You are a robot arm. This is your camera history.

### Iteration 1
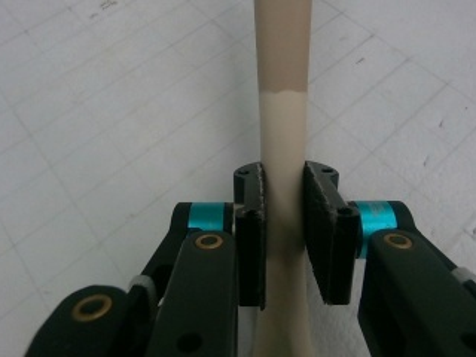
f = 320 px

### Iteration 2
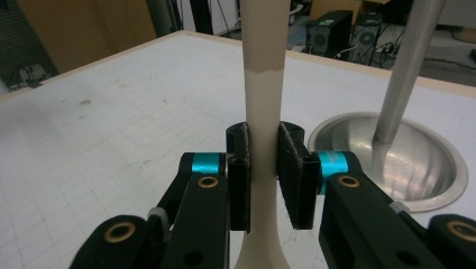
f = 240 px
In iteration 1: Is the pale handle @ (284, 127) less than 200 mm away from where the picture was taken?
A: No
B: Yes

B: Yes

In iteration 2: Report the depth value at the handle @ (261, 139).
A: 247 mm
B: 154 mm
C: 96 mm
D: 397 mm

C: 96 mm

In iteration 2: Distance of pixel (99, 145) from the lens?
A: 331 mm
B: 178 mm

A: 331 mm

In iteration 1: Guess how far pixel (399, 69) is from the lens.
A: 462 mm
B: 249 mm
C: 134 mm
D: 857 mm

C: 134 mm

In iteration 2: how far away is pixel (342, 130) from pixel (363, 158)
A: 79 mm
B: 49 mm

B: 49 mm

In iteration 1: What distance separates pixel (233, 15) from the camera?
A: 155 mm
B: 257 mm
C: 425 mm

A: 155 mm

